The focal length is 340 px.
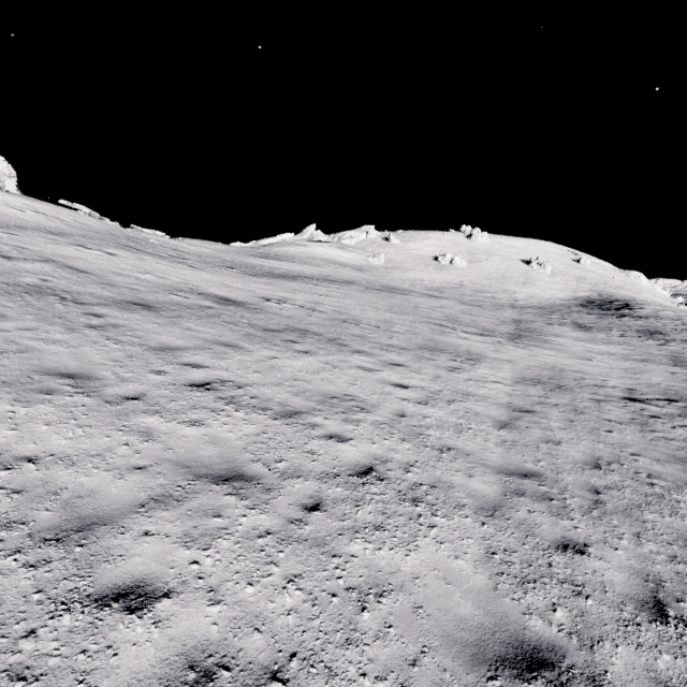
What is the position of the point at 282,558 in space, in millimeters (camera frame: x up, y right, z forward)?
(-2531, -713, 4039)

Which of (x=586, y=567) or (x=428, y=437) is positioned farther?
(x=428, y=437)

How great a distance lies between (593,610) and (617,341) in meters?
32.1

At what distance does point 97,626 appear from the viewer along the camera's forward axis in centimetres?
300

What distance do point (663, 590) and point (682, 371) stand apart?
73.6ft

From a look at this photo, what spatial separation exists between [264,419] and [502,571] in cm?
468

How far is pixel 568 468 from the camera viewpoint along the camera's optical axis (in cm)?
764

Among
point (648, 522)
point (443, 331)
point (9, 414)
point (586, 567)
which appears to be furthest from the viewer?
point (443, 331)

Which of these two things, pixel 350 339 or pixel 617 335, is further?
pixel 617 335

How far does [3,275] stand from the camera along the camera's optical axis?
37.7ft

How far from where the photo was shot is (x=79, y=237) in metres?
21.7

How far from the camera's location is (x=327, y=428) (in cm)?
718

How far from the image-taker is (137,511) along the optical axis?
4234mm

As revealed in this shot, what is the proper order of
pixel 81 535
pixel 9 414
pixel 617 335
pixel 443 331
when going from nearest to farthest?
pixel 81 535 → pixel 9 414 → pixel 443 331 → pixel 617 335

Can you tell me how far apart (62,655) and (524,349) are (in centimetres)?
2216

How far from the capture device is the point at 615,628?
4004 millimetres

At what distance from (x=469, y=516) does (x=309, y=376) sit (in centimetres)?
541

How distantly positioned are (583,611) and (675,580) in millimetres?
1984

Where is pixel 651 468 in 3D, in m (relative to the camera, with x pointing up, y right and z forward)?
(-3.01, 7.41, 8.27)

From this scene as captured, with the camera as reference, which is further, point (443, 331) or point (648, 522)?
point (443, 331)

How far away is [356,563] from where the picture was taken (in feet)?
13.8

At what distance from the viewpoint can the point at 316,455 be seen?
244 inches

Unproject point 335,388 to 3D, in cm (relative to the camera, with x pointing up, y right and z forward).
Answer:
(-120, -22, 928)
